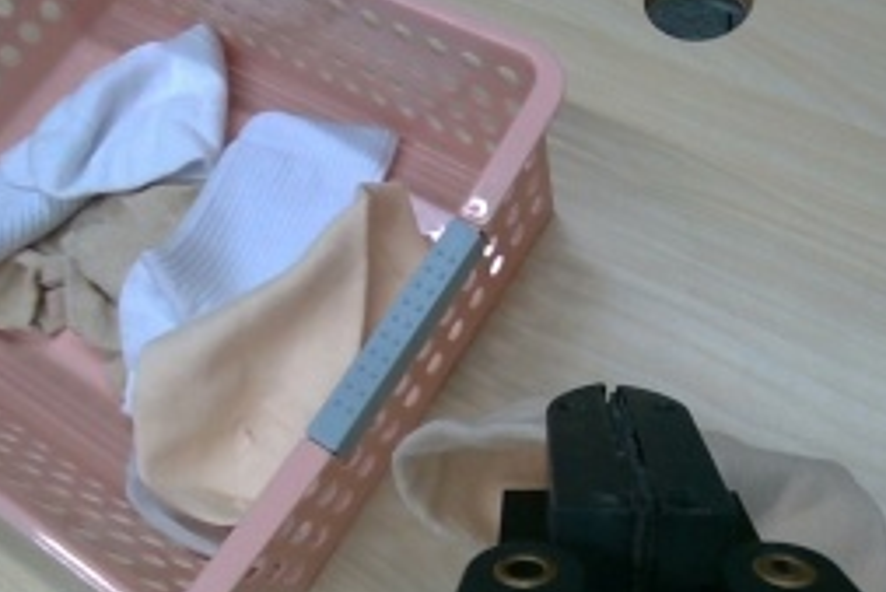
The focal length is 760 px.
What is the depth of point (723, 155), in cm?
32.1
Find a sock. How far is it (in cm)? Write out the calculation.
Location: (295, 166)
Endpoints: (123, 350), (341, 122)
Apparent span = sqrt((341 - 123)^2 + (350 - 122)^2) = 315 px
Actual span: about 13.2 cm
Distance = focal length * actual span / apparent span = 760 * 13.2 / 315 = 31.8 cm
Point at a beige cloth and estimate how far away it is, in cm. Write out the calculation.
Location: (239, 376)
Endpoints: (150, 489), (382, 186)
Apparent span = sqrt((382 - 150)^2 + (489 - 186)^2) = 382 px
Actual span: about 13.8 cm
Distance = focal length * actual span / apparent span = 760 * 13.8 / 382 = 27.5 cm
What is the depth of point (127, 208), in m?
0.327
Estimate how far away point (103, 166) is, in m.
0.327
